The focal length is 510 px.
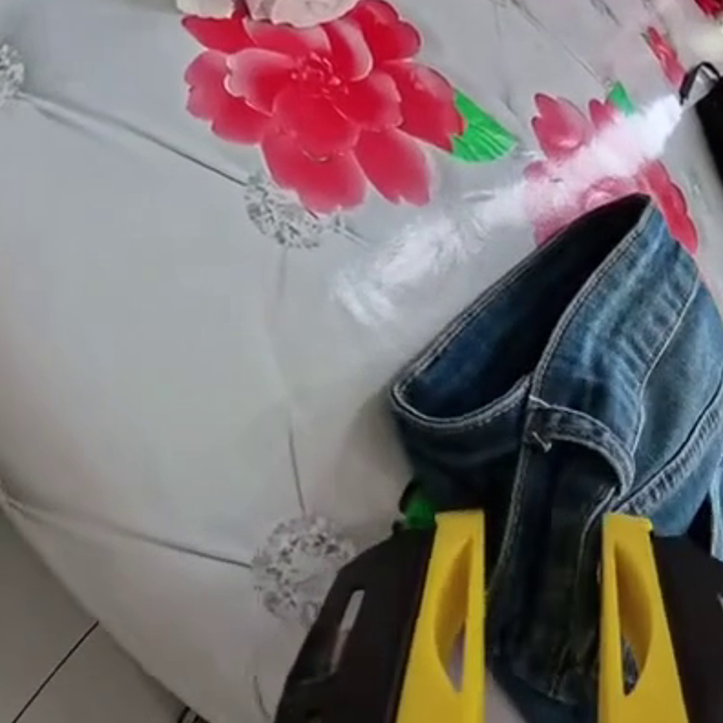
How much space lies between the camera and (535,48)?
1.110 feet

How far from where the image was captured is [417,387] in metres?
0.206

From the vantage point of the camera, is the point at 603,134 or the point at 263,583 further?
the point at 603,134

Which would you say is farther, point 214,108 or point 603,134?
point 603,134

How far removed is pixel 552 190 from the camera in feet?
1.000

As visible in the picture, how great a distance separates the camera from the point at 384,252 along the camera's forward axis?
22.9cm

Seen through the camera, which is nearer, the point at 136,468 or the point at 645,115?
the point at 136,468

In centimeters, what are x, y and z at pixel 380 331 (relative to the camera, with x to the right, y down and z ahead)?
(0.7, -1.2, 21.6)

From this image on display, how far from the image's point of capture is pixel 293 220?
210 millimetres

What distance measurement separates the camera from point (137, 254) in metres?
0.180

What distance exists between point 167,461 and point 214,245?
0.076 m

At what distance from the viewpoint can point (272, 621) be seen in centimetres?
16.6

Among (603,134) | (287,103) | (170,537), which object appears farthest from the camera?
(603,134)

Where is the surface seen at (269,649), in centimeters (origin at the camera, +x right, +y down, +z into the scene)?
(-3.8, 9.5, 16.4)

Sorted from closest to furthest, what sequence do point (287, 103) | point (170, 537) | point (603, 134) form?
point (170, 537)
point (287, 103)
point (603, 134)

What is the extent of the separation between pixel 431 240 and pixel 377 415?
0.091m

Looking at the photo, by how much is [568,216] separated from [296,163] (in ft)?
0.576

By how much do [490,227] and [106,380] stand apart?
192mm

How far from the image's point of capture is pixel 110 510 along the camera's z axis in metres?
0.160

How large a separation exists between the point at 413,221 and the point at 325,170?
4.6 cm

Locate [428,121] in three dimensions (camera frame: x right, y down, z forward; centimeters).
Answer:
(2.6, -12.7, 26.7)

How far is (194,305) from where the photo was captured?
18.4cm

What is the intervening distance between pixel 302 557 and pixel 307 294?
96 mm
